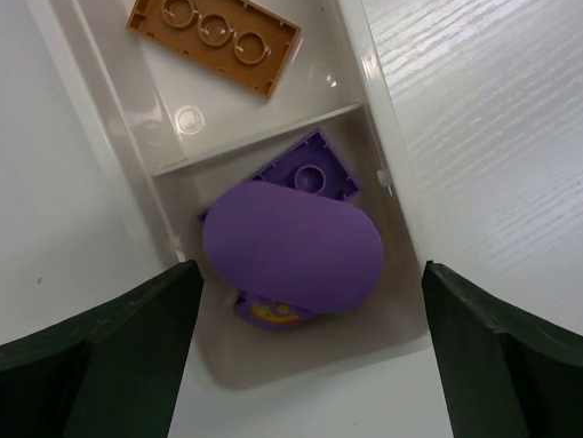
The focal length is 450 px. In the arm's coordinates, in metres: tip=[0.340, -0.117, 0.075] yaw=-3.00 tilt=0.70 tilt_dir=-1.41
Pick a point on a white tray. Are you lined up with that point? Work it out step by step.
White tray: at (359, 68)
Where the gripper would land if it went straight down: (310, 268)
Offset right in the image ≈ 0.017 m
Offset up in the image ≈ 0.066 m
Image right, in the arm's axes = (cos(yaw), sin(yaw)) = (cos(-3.00), sin(-3.00)) = (-0.990, -0.141)
Image up, in the arm's axes = (-sin(yaw), cos(yaw)) = (0.141, -0.990)
Move = offset right × image right + offset up × image up = 0.017 × (-0.990, -0.141) + 0.066 × (0.141, -0.990) = (-0.008, -0.068) m
New position = tip + move = (0.340, -0.117) + (-0.008, -0.068) = (0.332, -0.185) m
Distance to move = √((-0.008)² + (-0.068)²) = 0.068 m
Lined up (within 0.02 m)? 0.068 ≥ 0.02, so no
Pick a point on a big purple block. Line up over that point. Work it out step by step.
Big purple block: at (293, 247)
Where the gripper would land if it went straight down: (310, 268)
Offset right in the image ≈ -0.006 m
Offset up in the image ≈ 0.008 m
Image right, in the arm's axes = (cos(yaw), sin(yaw)) = (cos(-3.00), sin(-3.00)) = (-0.990, -0.141)
Image up, in the arm's axes = (-sin(yaw), cos(yaw)) = (0.141, -0.990)
Move = offset right × image right + offset up × image up = -0.006 × (-0.990, -0.141) + 0.008 × (0.141, -0.990) = (0.007, -0.007) m
New position = tip + move = (0.340, -0.117) + (0.007, -0.007) = (0.347, -0.124) m
Distance to move = √(0.007² + (-0.007)²) = 0.010 m
Lined up already (within 0.02 m)? 0.010 < 0.02, so yes
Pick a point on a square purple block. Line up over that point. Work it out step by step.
Square purple block: at (309, 169)
Where the gripper would land if it went straight down: (310, 268)
Offset right in the image ≈ -0.003 m
Offset up in the image ≈ 0.031 m
Image right, in the arm's axes = (cos(yaw), sin(yaw)) = (cos(-3.00), sin(-3.00)) = (-0.990, -0.141)
Image up, in the arm's axes = (-sin(yaw), cos(yaw)) = (0.141, -0.990)
Move = offset right × image right + offset up × image up = -0.003 × (-0.990, -0.141) + 0.031 × (0.141, -0.990) = (0.007, -0.030) m
New position = tip + move = (0.340, -0.117) + (0.007, -0.030) = (0.347, -0.147) m
Distance to move = √(0.007² + (-0.030)²) = 0.031 m
Lined up already (within 0.02 m)? 0.031 ≥ 0.02, so no
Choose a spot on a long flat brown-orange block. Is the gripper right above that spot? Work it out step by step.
Long flat brown-orange block: at (213, 24)
Where the gripper would land if it went straight down: (310, 268)
Offset right in the image ≈ -0.042 m
Offset up in the image ≈ 0.090 m
Image right, in the arm's axes = (cos(yaw), sin(yaw)) = (cos(-3.00), sin(-3.00)) = (-0.990, -0.141)
Image up, in the arm's axes = (-sin(yaw), cos(yaw)) = (0.141, -0.990)
Move = offset right × image right + offset up × image up = -0.042 × (-0.990, -0.141) + 0.090 × (0.141, -0.990) = (0.054, -0.083) m
New position = tip + move = (0.340, -0.117) + (0.054, -0.083) = (0.394, -0.200) m
Distance to move = √(0.054² + (-0.083)²) = 0.099 m
Lined up (within 0.02 m)? 0.099 ≥ 0.02, so no
